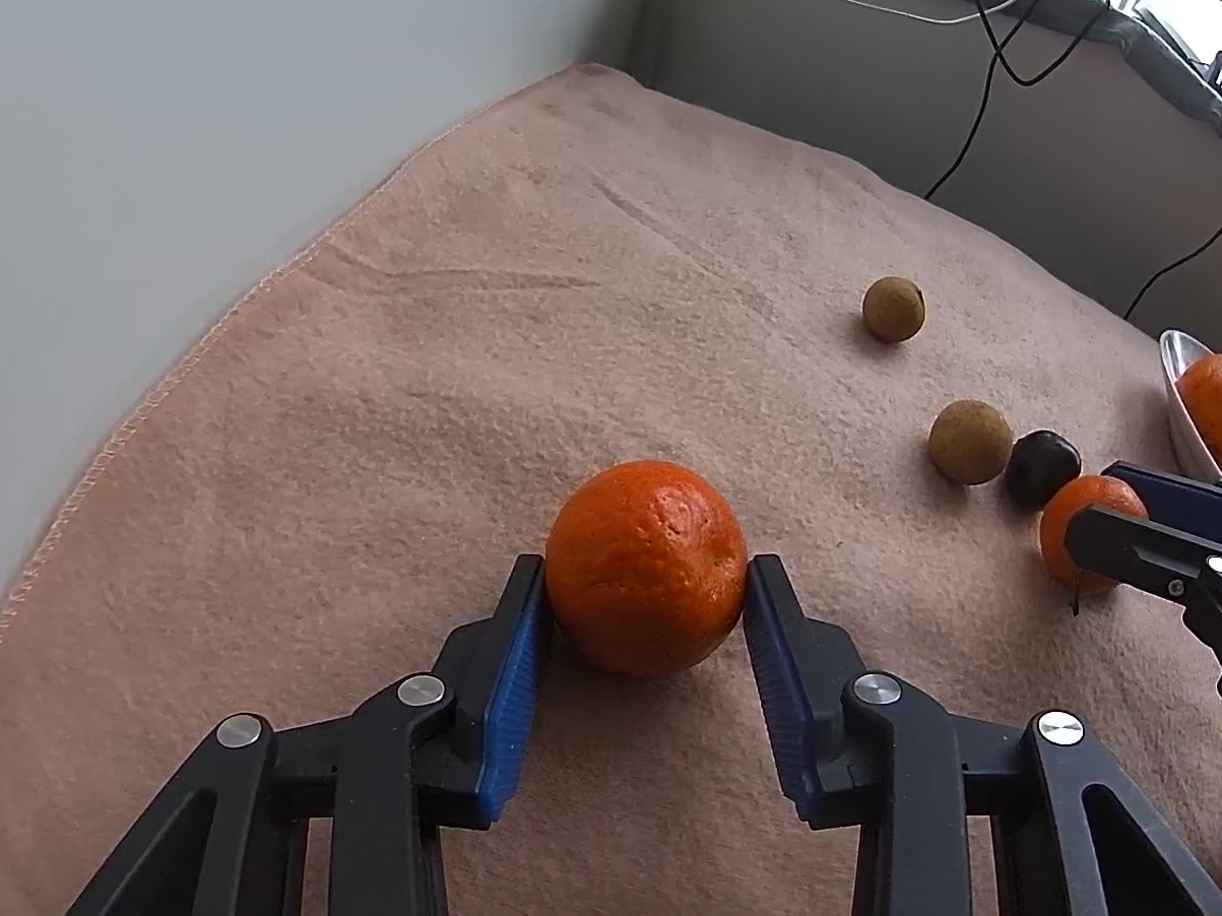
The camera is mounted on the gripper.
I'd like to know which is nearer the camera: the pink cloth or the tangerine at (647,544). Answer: the tangerine
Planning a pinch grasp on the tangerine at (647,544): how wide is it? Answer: 3.5 cm
